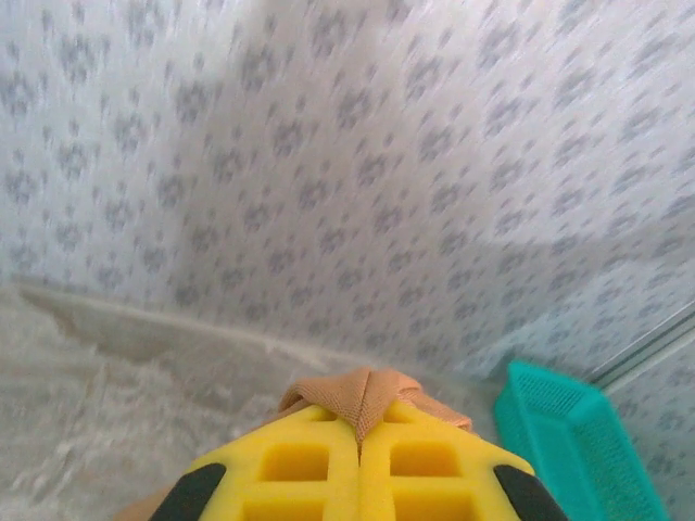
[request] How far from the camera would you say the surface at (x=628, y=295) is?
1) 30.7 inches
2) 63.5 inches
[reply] 1) 30.7 inches
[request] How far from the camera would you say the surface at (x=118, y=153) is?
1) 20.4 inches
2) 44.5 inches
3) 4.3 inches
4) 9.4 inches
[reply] 1) 20.4 inches
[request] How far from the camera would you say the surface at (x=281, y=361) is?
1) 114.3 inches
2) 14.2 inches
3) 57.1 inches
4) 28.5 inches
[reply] 4) 28.5 inches
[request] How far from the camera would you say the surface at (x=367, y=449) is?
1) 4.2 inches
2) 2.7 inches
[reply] 2) 2.7 inches
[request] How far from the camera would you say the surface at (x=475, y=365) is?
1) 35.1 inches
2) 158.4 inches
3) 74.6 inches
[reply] 1) 35.1 inches
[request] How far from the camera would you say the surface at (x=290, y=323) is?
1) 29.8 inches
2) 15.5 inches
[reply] 1) 29.8 inches
